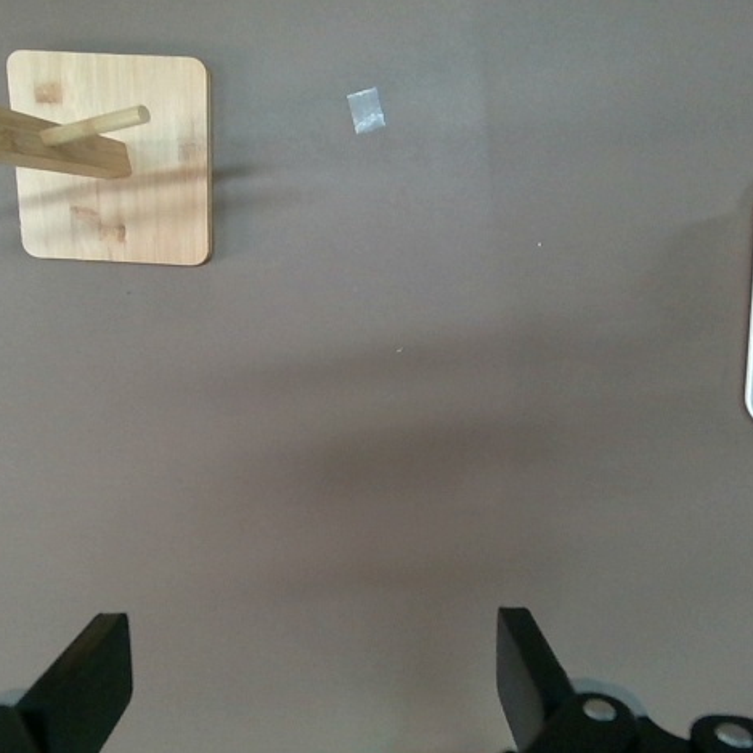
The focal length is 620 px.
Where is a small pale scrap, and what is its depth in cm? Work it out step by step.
Pixel: (368, 116)
Endpoints: (361, 92), (371, 131)
Span in the image = √((371 − 361)² + (131 − 92)²) = 40 px
Real span ≈ 3.0 cm
Depth = focal length × real span ÷ span in the image = 620 × 3.0 ÷ 40 = 46.5 cm
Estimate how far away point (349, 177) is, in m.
0.501
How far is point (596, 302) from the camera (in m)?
0.515
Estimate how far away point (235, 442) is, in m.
0.564
